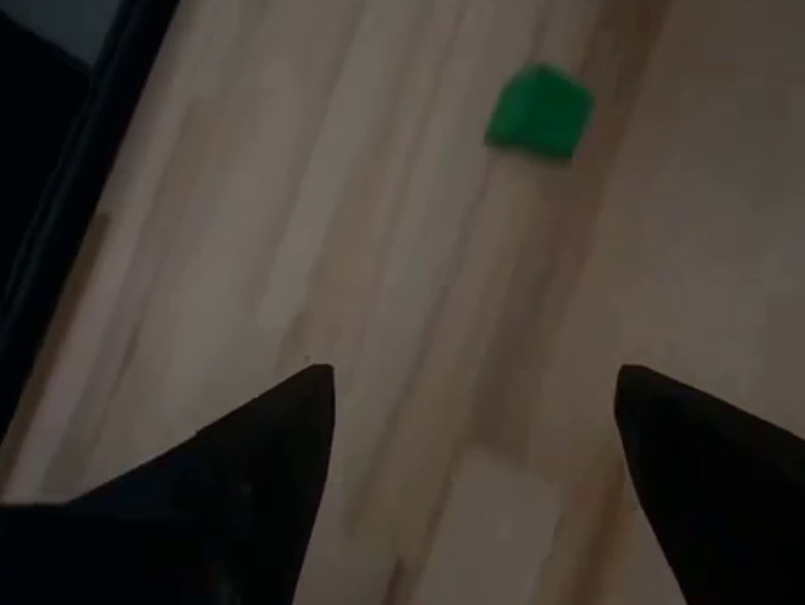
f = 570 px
**Question:** open gripper how much for the small green block? Reply in plain English.
**Answer:** Somewhere near 4cm.

**Question:** In this picture, how far from the camera is the small green block? Reply in plain English.
**Answer:** The small green block sits about 24cm away.

